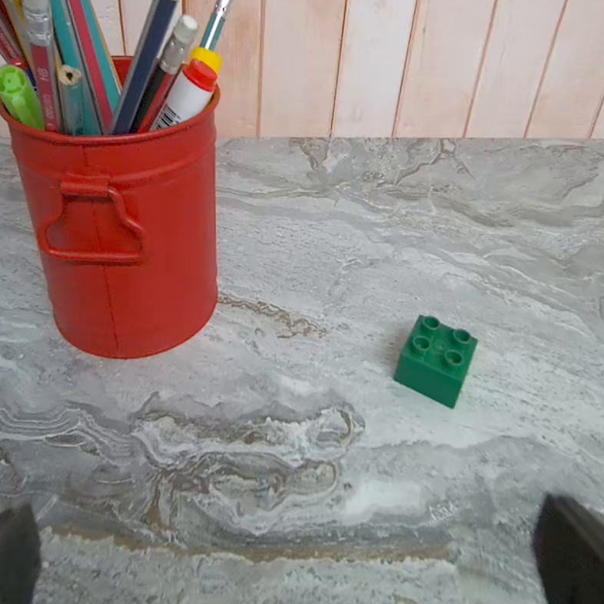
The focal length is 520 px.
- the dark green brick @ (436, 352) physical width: 3.1 cm.
